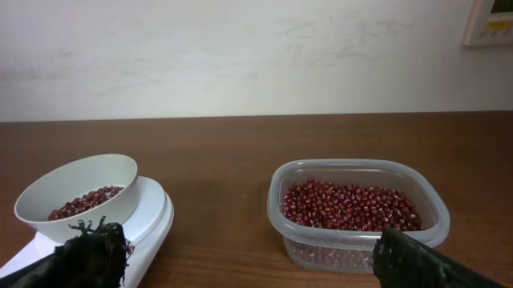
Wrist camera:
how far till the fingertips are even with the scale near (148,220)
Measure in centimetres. 16.3
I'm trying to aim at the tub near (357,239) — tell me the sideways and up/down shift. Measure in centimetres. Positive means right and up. [8.4, -8.8]
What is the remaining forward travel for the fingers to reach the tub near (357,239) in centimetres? 8.8
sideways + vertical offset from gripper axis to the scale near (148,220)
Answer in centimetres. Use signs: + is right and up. [-12.3, -13.4]
